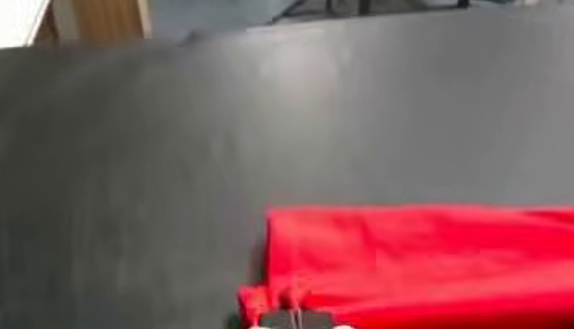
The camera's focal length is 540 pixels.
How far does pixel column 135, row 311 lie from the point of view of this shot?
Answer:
About 29.3 centimeters.
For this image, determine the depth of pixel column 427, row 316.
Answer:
I'd estimate 26.7 centimeters.
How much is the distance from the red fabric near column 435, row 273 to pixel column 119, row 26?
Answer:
Just about 92.5 centimeters.
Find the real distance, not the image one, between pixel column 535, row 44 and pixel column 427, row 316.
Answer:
roughly 41.5 centimeters
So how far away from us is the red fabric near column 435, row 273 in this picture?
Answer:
Somewhere near 29.8 centimeters.
